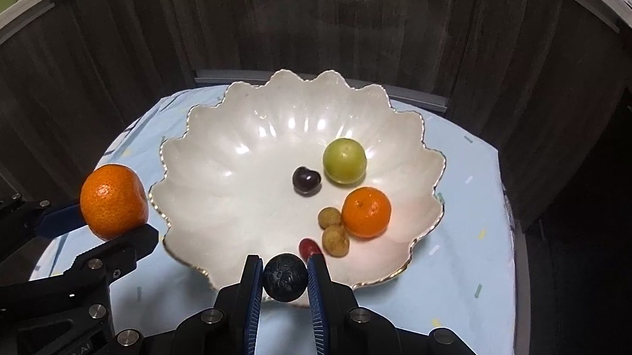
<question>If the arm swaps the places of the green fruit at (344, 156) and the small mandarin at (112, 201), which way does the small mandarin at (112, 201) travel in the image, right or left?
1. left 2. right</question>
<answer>2</answer>
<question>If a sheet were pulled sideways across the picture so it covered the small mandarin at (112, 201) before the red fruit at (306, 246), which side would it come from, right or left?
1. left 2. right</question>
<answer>1</answer>
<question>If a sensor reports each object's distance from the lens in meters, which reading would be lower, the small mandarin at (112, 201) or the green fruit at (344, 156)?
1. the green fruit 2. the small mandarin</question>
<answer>2</answer>
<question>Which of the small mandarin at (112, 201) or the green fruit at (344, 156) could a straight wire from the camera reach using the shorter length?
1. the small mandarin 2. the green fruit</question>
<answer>1</answer>
